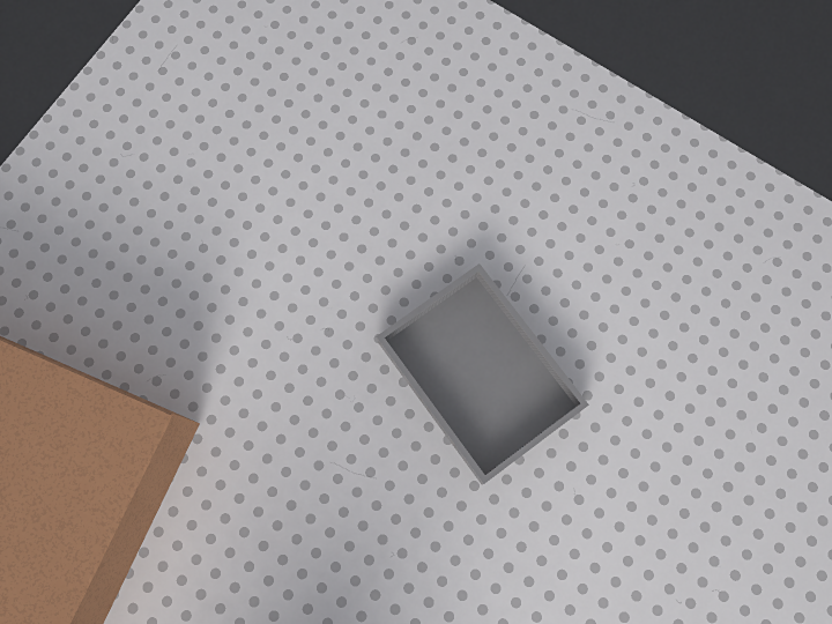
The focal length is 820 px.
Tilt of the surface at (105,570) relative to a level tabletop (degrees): 90
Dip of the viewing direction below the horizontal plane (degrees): 77
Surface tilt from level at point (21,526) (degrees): 0
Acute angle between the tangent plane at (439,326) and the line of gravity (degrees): 90
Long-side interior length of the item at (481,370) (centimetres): 6.7
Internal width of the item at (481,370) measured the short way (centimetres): 4.7
